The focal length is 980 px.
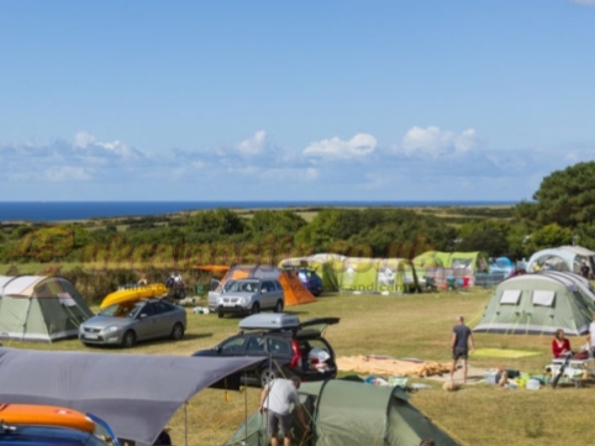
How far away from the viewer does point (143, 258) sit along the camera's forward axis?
54.1 m

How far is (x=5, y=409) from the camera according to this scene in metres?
10.4

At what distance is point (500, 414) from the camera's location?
1876cm

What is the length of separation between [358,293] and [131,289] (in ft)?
43.0

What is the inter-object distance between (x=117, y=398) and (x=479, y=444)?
275 inches

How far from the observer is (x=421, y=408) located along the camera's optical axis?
19.2 metres

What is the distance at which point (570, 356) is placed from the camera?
894 inches

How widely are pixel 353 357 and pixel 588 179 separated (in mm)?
51156

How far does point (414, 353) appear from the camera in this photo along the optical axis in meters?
27.0

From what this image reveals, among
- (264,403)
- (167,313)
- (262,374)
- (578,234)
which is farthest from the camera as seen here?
(578,234)

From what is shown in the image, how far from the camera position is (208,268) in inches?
1814

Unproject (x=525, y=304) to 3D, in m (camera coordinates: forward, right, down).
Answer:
(30.65, 6.98, 2.52)

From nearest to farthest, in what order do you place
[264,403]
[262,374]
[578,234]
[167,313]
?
[264,403] → [262,374] → [167,313] → [578,234]

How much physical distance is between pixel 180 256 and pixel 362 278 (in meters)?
10.5

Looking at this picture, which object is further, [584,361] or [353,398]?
[584,361]

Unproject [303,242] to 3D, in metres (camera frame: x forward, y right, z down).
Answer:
(72.93, 0.40, 1.48)

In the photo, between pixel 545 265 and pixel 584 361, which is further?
pixel 545 265

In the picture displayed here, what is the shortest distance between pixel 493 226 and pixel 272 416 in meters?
65.1

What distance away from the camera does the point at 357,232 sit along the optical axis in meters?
78.5

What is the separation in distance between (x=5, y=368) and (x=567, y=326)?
20.8 metres

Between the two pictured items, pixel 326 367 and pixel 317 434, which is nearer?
pixel 317 434

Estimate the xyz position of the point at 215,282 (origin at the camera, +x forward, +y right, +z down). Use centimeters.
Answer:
(4290, -361, 261)

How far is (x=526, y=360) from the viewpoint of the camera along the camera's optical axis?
84.5 feet
